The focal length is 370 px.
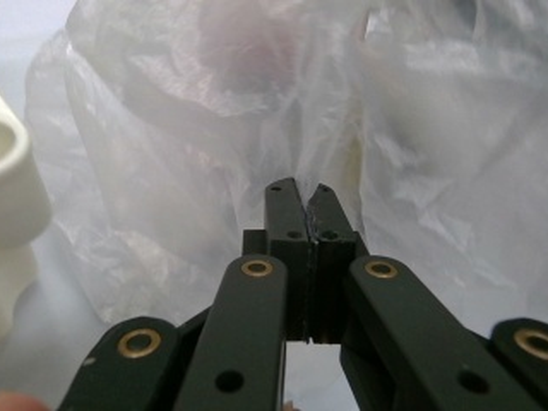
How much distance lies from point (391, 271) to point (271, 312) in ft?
0.090

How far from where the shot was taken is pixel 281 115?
0.106 m

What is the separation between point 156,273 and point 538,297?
0.170 m

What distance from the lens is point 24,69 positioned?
214 mm

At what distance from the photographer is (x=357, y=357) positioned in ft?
0.243

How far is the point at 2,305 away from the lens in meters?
0.115

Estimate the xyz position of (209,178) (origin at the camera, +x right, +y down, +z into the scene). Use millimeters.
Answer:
(-21, -9, 121)

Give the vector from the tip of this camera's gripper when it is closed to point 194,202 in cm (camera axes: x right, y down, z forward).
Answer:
(-3.2, -0.3, 1.3)

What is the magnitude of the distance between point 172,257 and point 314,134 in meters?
0.070

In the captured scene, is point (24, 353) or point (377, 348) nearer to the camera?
point (377, 348)

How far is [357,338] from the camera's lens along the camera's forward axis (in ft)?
0.242

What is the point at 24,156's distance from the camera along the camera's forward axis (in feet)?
0.250

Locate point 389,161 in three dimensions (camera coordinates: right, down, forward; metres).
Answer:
(0.039, -0.015, 0.128)

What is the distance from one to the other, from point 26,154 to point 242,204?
2.40 inches

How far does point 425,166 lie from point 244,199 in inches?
2.59

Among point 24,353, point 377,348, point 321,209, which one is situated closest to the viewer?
point 377,348

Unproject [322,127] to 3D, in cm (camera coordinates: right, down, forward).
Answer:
(1.3, -2.2, 10.4)

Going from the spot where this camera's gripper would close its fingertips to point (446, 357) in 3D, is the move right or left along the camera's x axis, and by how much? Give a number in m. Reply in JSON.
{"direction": "right", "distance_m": 0.019}

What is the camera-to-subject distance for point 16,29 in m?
0.239

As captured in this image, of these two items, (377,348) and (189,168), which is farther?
(189,168)

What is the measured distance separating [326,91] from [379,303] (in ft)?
0.204

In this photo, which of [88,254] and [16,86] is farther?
[16,86]

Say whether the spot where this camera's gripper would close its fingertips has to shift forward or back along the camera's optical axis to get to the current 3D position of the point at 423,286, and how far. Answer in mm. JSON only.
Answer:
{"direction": "back", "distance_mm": 43}

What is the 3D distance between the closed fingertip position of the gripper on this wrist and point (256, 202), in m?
0.012

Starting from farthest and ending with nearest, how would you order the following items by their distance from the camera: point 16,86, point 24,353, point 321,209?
point 16,86, point 24,353, point 321,209

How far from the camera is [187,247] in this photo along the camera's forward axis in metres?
0.133

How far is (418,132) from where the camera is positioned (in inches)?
5.04
